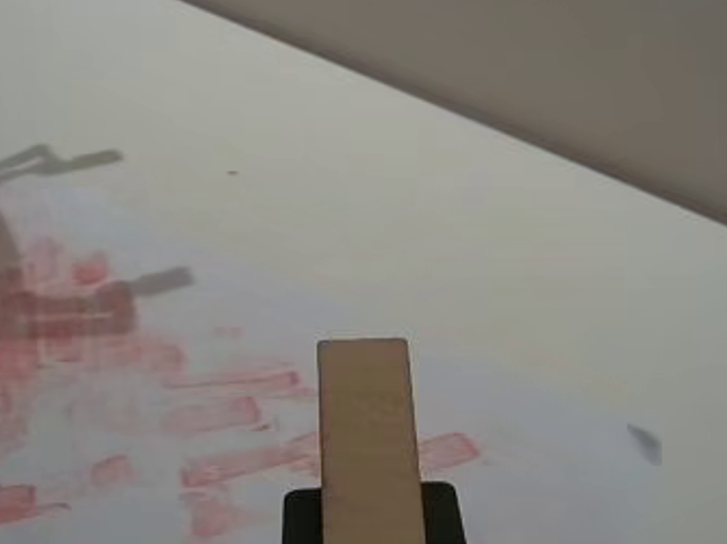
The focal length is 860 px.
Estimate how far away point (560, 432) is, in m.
0.300
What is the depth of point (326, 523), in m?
0.158
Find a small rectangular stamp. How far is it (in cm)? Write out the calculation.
Position in the image: (367, 467)
Opposite edges: (322, 476), (420, 471)
Apparent span = √((420 − 322)² + (476 − 471)²) = 98 px
True span ≈ 1.8 cm
Depth = focal length × true span ÷ apparent span = 860 × 1.8 ÷ 98 = 15.8 cm
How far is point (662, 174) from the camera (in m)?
0.398
